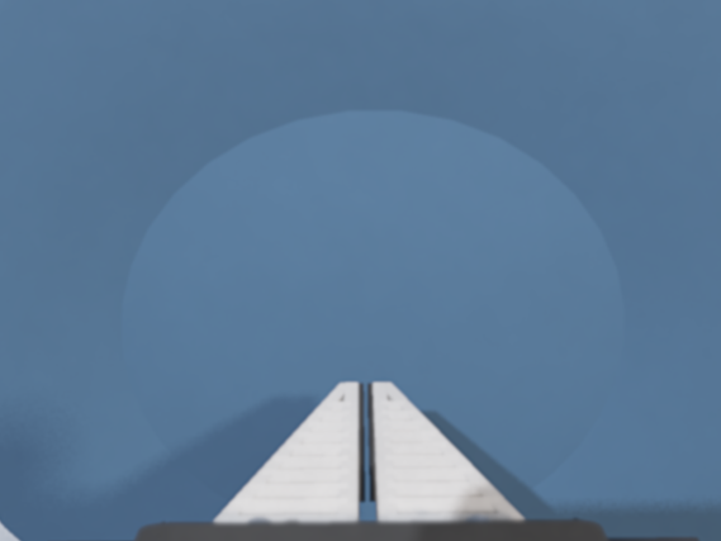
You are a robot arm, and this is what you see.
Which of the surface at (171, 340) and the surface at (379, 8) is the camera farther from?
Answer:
surface at (171, 340)
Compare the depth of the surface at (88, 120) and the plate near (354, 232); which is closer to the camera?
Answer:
surface at (88, 120)
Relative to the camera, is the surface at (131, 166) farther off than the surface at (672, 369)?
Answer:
Nope.
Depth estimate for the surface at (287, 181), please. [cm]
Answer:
15.4
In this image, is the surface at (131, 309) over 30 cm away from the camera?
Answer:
Nope.
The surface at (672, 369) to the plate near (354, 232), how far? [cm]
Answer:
10.3
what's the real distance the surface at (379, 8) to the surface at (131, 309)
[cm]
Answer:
10.8
